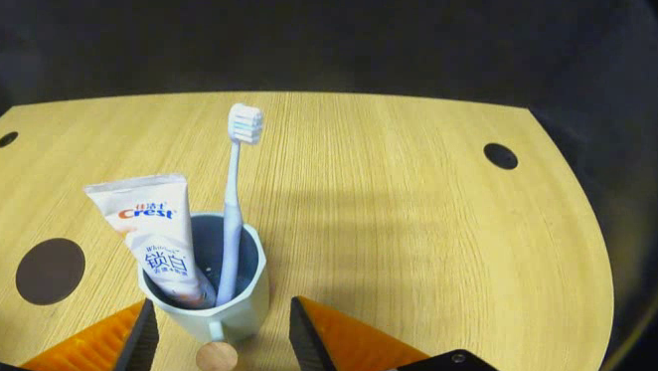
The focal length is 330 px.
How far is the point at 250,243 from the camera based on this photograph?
0.184 m

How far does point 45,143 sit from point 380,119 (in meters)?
0.524

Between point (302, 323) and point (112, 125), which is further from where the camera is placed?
point (112, 125)

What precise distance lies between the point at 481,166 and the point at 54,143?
0.628 m

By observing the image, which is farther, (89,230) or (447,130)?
(447,130)

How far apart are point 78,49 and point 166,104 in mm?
186

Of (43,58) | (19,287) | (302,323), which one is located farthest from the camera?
(43,58)

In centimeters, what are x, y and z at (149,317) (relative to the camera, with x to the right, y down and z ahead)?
(-7.4, 7.0, 11.6)

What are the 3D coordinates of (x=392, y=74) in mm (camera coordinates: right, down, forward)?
(98, -169, 419)

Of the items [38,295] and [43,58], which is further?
[43,58]

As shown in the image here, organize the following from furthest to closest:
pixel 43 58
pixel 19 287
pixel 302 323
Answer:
pixel 43 58, pixel 19 287, pixel 302 323

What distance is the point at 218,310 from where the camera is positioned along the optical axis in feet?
0.475

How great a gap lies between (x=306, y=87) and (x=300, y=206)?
0.712ft

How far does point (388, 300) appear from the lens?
0.846 ft

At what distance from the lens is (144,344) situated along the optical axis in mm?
101

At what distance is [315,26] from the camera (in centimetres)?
35.2

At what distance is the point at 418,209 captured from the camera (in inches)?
13.07

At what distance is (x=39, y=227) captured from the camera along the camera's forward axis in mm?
251

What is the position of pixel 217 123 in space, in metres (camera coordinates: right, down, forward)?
(-0.150, -0.096, 0.407)

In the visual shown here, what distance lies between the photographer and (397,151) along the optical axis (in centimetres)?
39.5

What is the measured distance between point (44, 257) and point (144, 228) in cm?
24.7

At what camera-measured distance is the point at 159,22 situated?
12.68 inches

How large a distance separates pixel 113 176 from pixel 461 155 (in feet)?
1.468
